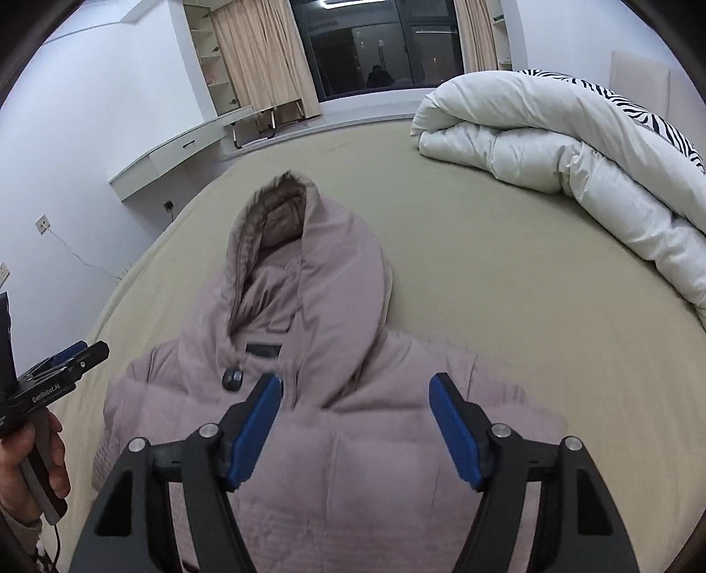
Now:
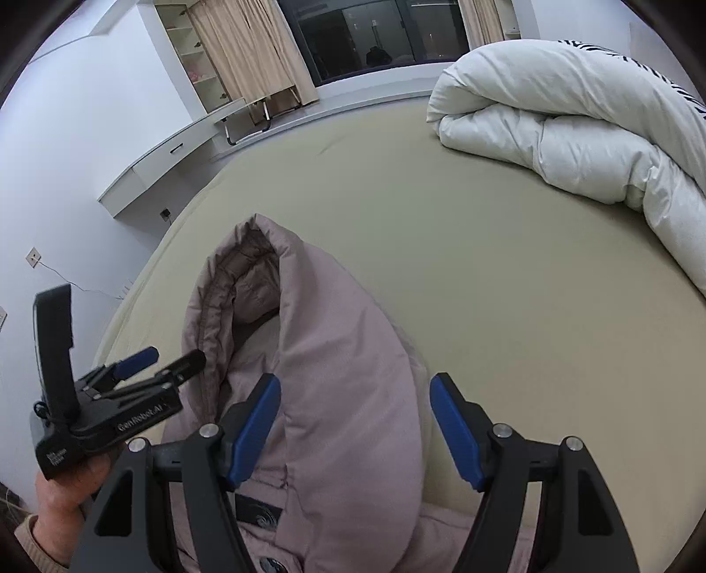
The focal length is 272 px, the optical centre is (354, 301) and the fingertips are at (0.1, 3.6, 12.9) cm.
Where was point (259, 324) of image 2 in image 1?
[277, 248]
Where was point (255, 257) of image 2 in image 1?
[284, 198]
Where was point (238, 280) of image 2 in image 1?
[270, 211]
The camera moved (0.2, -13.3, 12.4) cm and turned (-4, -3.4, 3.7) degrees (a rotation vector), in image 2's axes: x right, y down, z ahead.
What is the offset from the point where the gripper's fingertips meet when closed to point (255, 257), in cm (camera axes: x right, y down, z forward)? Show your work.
Match in image 1: (284, 198)
Lens distortion: too large to triangulate
Depth by eye ≈ 24.8 cm
Right of the camera ≈ -9.6 cm
Down from the camera ≈ -4.2 cm
From the fingertips = (right, down, depth) − fingertips = (-9.6, -4.2, 24.8) − (0.1, 3.6, 12.9) = (-9.7, -7.8, 11.9) cm
Would closing now pinch that exact spot? no
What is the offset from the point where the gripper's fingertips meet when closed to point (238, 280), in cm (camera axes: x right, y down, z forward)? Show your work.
Match in image 1: (270, 211)
Lens distortion: too large to triangulate
Depth by eye ≈ 25.1 cm
Right of the camera ≈ -11.4 cm
Down from the camera ≈ -2.1 cm
From the fingertips = (right, down, depth) − fingertips = (-11.4, -2.1, 25.1) − (0.1, 3.6, 12.9) = (-11.5, -5.7, 12.2) cm
Would closing now pinch that exact spot? no
